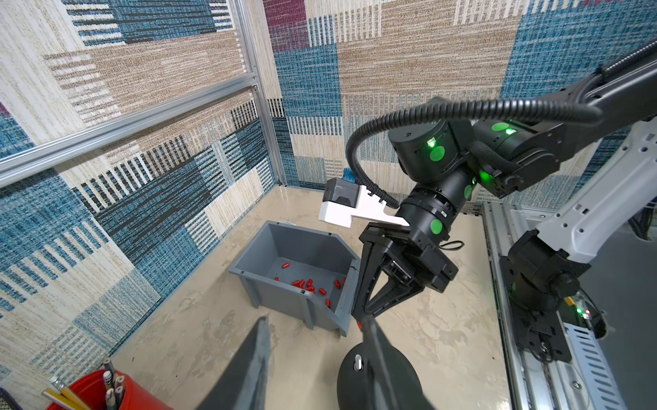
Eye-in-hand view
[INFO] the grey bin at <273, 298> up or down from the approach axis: down
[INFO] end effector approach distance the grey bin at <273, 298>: 273 millimetres
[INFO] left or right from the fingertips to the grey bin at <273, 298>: left
